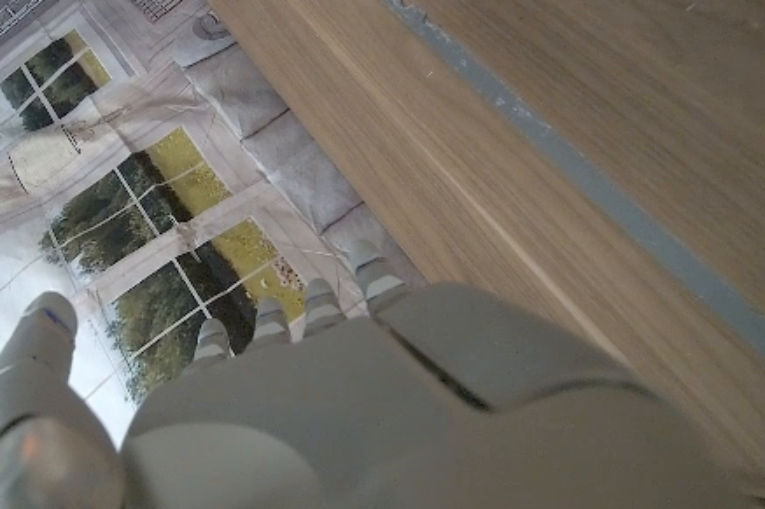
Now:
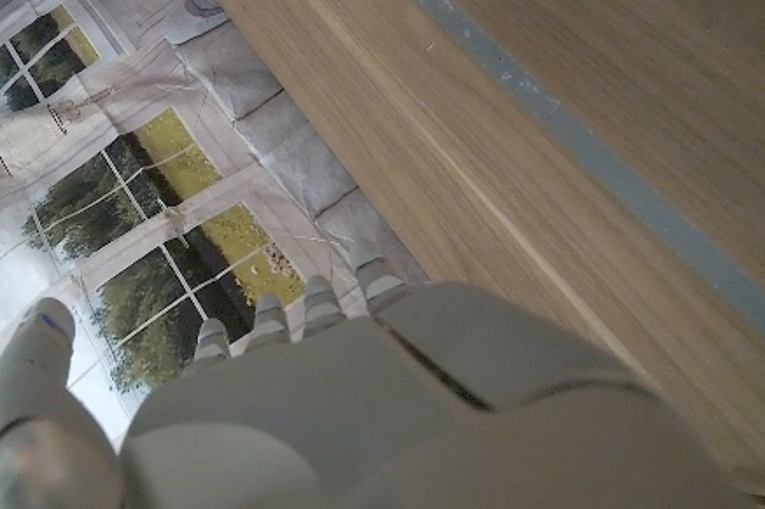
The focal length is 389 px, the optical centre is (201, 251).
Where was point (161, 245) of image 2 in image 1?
[174, 259]
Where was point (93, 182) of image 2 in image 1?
[107, 199]
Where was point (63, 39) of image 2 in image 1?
[77, 62]
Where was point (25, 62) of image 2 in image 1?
[40, 84]
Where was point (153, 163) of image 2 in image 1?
[164, 180]
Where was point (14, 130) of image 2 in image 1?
[30, 149]
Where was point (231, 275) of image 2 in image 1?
[242, 288]
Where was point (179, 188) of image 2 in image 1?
[190, 204]
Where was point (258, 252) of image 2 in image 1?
[267, 266]
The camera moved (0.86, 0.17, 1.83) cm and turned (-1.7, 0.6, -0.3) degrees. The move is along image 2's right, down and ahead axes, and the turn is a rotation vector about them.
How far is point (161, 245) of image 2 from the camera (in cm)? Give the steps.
Match in image 1: (174, 259)
Lens distortion: small
Without the rotation = (174, 259) rotated by (1.7, -0.6, 0.3) degrees = (170, 247)
Shift in x = 170 - 161 = 9 px, too small to triangulate
Estimated depth ≈ 50.2 cm
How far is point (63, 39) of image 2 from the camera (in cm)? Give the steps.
Match in image 1: (77, 62)
Lens distortion: small, but non-square pixels can throw off triangulation
Estimated depth ≈ 72.1 cm
